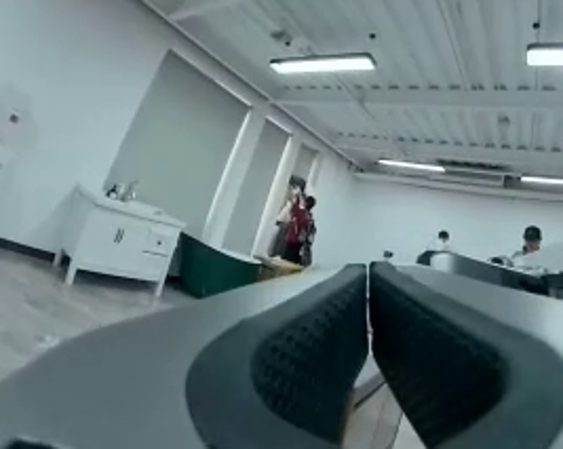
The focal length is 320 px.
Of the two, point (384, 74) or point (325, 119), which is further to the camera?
point (325, 119)

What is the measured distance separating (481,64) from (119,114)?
3.690 m

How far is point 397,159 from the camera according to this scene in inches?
195.31

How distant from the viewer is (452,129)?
378.1cm

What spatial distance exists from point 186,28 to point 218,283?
2.948 m

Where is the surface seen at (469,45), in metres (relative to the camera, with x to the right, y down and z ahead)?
(1.539, -1.432, 2.006)

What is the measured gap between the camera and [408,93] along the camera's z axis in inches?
123.96

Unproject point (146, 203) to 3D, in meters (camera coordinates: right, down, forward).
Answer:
(-1.571, -0.186, 3.797)

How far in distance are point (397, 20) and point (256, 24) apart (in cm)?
157.0

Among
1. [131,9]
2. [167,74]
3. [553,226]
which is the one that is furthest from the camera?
[553,226]

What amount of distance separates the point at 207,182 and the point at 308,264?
2119 mm

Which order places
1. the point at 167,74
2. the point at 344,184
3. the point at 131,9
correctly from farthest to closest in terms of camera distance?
the point at 344,184 → the point at 167,74 → the point at 131,9

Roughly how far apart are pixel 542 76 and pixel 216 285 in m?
4.170

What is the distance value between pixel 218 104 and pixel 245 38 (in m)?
1.067

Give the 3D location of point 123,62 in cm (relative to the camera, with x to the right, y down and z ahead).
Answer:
(-175.4, -155.4, 301.3)

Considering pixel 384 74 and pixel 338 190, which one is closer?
pixel 384 74

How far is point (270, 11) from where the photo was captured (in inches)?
100.47

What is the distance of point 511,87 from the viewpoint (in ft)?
7.697

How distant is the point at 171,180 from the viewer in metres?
3.976

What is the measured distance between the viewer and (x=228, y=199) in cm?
461.6

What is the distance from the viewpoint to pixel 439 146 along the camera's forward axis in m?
4.382

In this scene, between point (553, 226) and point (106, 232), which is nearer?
point (106, 232)

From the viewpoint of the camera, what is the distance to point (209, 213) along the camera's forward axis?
4.573 metres
